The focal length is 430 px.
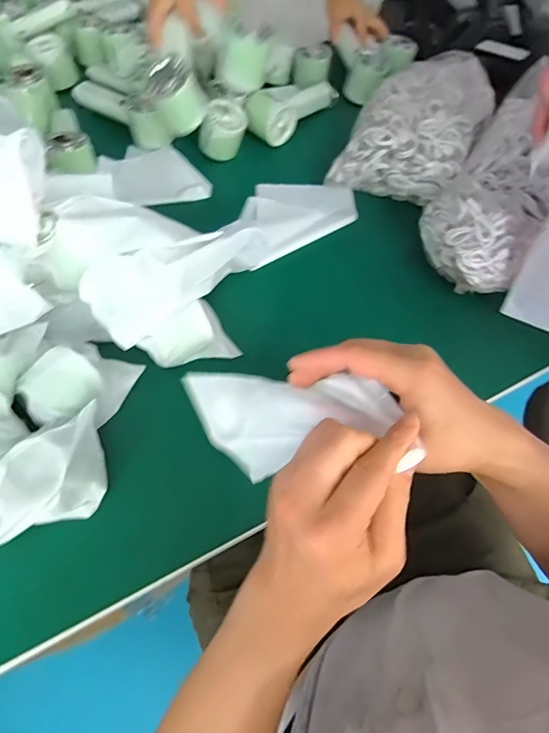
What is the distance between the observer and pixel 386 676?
0.322 metres

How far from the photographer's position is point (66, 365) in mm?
439

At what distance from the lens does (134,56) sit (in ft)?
2.349

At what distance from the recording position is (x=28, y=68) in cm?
71.6

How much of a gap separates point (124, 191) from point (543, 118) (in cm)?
55.1

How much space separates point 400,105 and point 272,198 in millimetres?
236

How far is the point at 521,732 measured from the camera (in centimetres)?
22.5

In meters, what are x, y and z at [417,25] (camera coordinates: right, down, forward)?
(0.287, -0.685, 0.868)

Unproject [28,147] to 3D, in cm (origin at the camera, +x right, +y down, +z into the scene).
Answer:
(-20.7, -18.4, 36.4)

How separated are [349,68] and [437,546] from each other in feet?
2.777

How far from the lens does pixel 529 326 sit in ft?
1.763

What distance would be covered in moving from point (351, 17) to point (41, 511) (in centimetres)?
98.0

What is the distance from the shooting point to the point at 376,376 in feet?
0.979

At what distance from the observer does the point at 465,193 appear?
0.532 metres

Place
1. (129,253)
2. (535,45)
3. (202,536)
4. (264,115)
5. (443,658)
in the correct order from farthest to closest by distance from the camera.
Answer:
(535,45), (264,115), (202,536), (129,253), (443,658)

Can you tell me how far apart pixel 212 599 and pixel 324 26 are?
3.388ft

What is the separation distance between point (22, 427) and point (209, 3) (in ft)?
2.006

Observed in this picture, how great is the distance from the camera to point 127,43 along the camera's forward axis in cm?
70.7

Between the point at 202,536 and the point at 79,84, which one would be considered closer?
the point at 202,536

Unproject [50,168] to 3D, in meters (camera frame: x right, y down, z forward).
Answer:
(-0.318, -0.282, 0.615)

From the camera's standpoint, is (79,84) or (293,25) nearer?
(79,84)

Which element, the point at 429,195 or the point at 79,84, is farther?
the point at 79,84

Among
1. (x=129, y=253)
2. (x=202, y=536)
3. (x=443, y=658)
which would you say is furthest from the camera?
(x=202, y=536)
